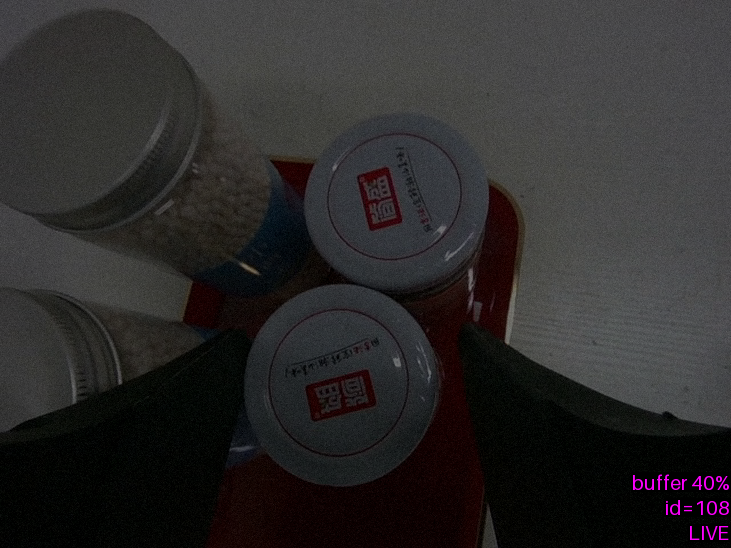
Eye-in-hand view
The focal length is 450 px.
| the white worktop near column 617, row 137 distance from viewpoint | 24 centimeters |
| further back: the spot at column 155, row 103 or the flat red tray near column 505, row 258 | The flat red tray near column 505, row 258 |
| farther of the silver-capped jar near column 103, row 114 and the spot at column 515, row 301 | The spot at column 515, row 301 |
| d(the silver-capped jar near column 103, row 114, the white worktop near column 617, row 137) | 24 centimeters |
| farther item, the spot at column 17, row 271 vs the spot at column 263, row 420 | The spot at column 17, row 271 |
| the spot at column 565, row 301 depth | 22 centimeters |
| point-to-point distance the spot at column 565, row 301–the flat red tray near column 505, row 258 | 4 centimeters |
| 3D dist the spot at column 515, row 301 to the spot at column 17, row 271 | 31 centimeters |
